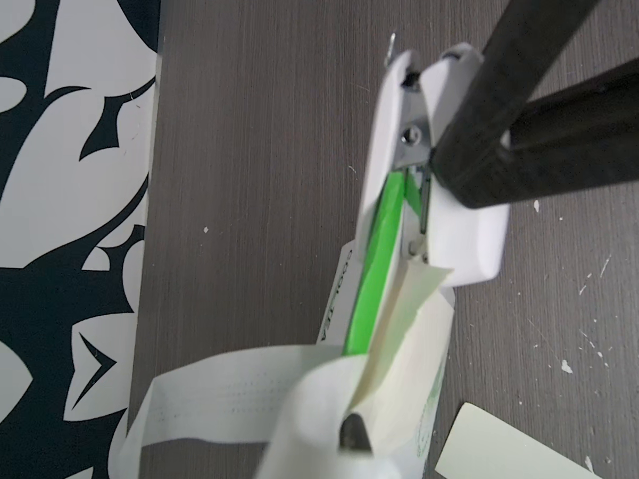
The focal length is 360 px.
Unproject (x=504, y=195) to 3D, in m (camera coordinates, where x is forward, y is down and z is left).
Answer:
(0.078, -0.009, -0.041)

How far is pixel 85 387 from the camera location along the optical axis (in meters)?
0.455

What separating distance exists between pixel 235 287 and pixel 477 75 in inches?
16.09

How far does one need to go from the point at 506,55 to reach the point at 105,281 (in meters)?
0.532

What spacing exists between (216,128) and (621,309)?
0.484m

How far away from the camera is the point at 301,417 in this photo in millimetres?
74

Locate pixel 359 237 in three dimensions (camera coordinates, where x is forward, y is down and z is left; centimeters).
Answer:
(10.5, -0.1, -1.2)

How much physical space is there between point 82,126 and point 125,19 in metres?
0.175

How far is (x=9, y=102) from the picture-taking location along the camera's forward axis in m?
0.397

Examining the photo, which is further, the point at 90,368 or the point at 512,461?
the point at 90,368

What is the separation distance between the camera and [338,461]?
0.072 meters

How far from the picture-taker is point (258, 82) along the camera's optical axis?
1.552 ft

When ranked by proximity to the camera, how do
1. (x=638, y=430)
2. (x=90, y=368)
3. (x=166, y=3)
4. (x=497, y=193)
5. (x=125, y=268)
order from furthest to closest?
(x=166, y=3) → (x=125, y=268) → (x=90, y=368) → (x=638, y=430) → (x=497, y=193)

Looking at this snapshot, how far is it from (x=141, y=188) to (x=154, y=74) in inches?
6.88

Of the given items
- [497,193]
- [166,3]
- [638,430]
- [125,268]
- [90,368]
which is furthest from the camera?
[166,3]

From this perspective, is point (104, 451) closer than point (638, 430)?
No

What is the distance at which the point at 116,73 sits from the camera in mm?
510

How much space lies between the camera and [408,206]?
99mm

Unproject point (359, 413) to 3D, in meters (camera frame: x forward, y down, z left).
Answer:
(0.083, 0.037, -0.009)

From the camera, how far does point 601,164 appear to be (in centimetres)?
6.4

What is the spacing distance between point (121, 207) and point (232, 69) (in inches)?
9.31

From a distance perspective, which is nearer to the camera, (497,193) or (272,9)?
(497,193)

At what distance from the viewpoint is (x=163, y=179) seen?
1.695 feet
